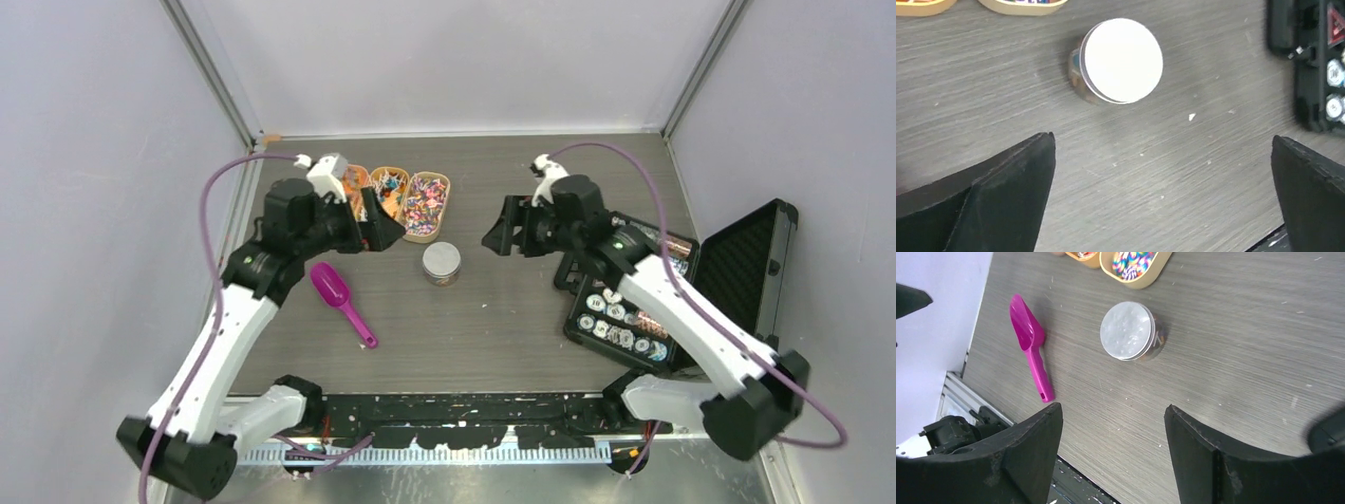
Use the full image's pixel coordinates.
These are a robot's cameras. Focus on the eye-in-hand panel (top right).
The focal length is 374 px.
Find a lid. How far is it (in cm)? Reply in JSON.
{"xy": [1123, 60], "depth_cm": 36.0}
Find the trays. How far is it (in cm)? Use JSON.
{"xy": [915, 10], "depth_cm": 31.1}
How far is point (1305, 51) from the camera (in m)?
0.53
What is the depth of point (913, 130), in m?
0.33
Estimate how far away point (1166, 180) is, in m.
0.44
